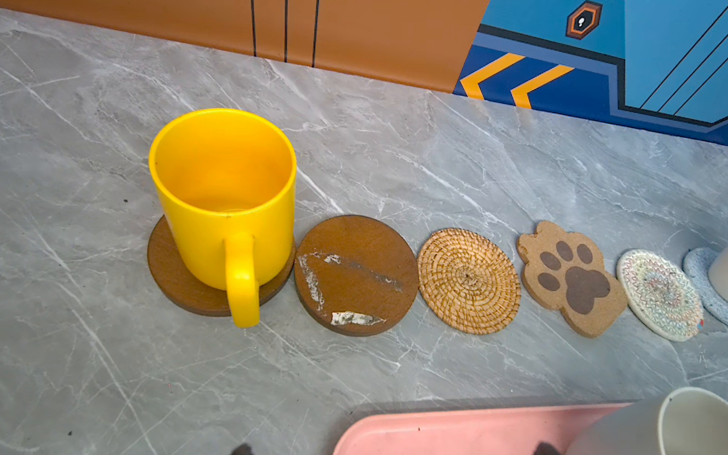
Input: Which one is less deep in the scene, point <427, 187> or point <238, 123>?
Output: point <238, 123>
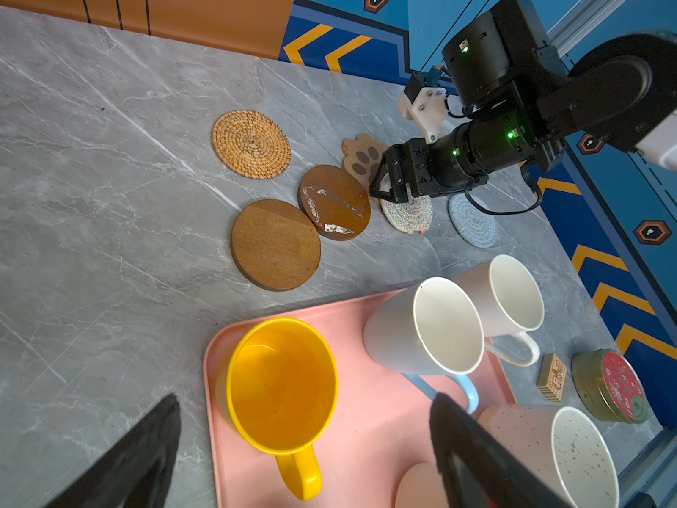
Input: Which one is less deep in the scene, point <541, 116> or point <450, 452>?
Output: point <450, 452>
